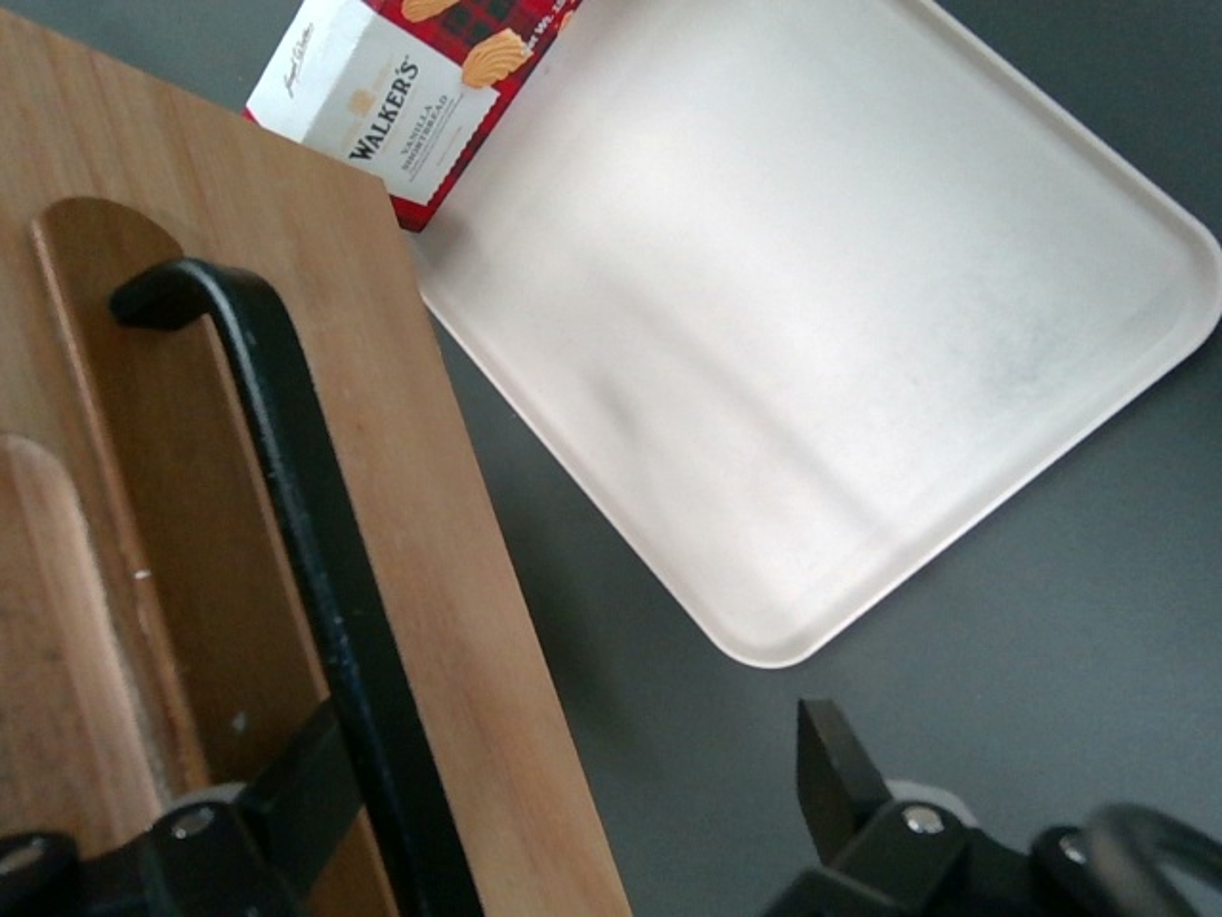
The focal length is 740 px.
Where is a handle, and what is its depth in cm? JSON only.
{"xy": [180, 291], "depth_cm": 13.1}
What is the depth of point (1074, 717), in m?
0.318
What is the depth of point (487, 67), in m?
0.368
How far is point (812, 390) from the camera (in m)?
0.349
